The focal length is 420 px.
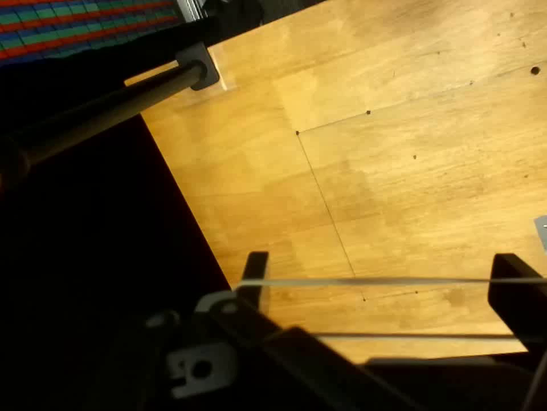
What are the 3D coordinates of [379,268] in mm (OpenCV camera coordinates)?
(170, 101, 659)

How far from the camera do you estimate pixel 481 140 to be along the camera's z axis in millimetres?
517

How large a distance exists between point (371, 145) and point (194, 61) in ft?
0.832

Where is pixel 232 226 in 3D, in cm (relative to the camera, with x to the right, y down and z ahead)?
(-6.8, 3.4, 69.7)

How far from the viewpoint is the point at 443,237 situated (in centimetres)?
60.0

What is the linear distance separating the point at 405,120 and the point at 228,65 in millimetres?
245

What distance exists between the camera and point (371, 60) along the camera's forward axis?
507 millimetres

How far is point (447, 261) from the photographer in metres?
0.619

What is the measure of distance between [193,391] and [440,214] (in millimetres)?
537

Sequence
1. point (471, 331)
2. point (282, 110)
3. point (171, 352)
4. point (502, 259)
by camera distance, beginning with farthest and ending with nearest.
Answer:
point (471, 331)
point (282, 110)
point (502, 259)
point (171, 352)

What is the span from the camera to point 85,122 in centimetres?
35.6

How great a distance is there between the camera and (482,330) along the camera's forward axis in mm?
664

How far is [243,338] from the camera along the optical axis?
0.331ft

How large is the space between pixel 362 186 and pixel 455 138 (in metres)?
0.141

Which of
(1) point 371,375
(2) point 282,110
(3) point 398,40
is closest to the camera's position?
(1) point 371,375

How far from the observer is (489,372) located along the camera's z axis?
90 mm

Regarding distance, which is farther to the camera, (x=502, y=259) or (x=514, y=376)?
(x=502, y=259)

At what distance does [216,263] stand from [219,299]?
2.024 feet

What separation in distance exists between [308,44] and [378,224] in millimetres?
275

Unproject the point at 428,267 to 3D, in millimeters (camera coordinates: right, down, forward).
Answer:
(241, 96, 633)

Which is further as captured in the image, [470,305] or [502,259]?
[470,305]

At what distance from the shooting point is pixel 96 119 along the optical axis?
1.203ft
